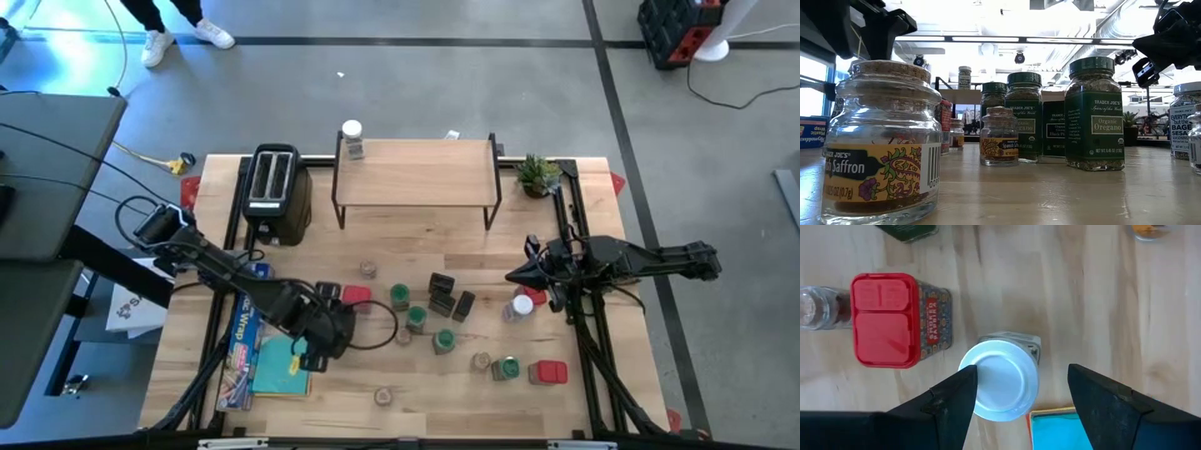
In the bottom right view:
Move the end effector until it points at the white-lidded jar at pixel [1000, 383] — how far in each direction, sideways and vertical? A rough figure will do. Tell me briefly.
Approximately 1 cm left and 0 cm down.
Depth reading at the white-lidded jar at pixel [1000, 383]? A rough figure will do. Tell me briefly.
Estimated at 11 cm.
